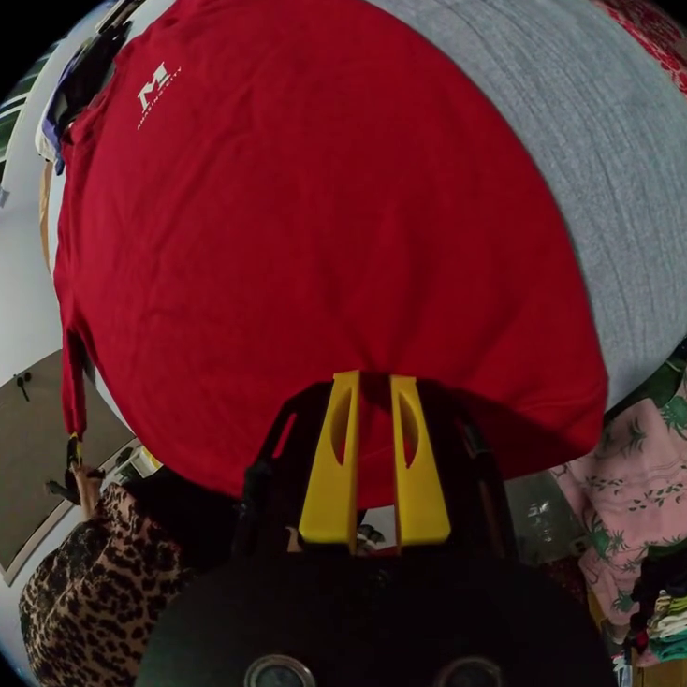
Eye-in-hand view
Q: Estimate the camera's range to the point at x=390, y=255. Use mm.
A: Approximately 146 mm
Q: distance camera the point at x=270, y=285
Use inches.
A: Approximately 7.2 in
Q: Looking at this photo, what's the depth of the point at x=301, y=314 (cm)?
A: Approximately 18.0 cm
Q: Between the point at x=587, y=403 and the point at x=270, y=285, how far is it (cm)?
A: Approximately 22.3 cm
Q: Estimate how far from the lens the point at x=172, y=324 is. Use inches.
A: Approximately 9.5 in
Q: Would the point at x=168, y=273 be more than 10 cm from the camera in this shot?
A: Yes
